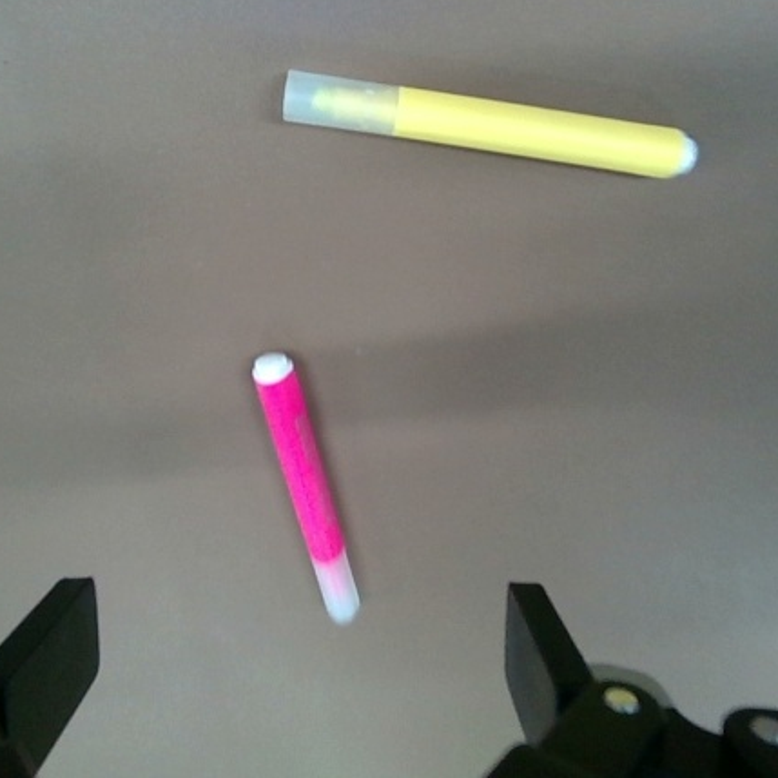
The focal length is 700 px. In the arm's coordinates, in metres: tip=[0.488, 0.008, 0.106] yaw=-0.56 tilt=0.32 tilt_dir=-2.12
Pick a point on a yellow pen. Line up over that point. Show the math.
Yellow pen: at (318, 98)
Where the gripper would land: (323, 376)
Gap right in the image: about 0.001 m
Gap up in the image: about 0.101 m
Image right, in the arm's axes = (cos(yaw), sin(yaw)) = (cos(-0.56), sin(-0.56)) = (0.847, -0.531)
Image up, in the arm's axes = (-sin(yaw), cos(yaw)) = (0.531, 0.847)
Move = gap right * image right + gap up * image up = 0.001 * (0.847, -0.531) + 0.101 * (0.531, 0.847) = (0.054, 0.085) m
Target = tip + move = (0.488, 0.008) + (0.054, 0.085) = (0.542, 0.093) m
Length of the move = sqrt(0.054^2 + 0.085^2) = 0.101 m
Lined up already (within 0.02 m)? 0.101 >= 0.02, so no
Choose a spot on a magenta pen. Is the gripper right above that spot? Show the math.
Magenta pen: at (276, 383)
Where the gripper would land: (323, 376)
Gap right in the image: about -0.017 m
Gap up in the image: about 0.002 m
Image right, in the arm's axes = (cos(yaw), sin(yaw)) = (cos(-0.56), sin(-0.56)) = (0.847, -0.531)
Image up, in the arm's axes = (-sin(yaw), cos(yaw)) = (0.531, 0.847)
Move = gap right * image right + gap up * image up = -0.017 * (0.847, -0.531) + 0.002 * (0.531, 0.847) = (-0.013, 0.011) m
Target = tip + move = (0.488, 0.008) + (-0.013, 0.011) = (0.475, 0.019) m
Length of the move = sqrt((-0.013)^2 + 0.011^2) = 0.017 m
Lined up (within 0.02 m)? 0.017 < 0.02, so yes
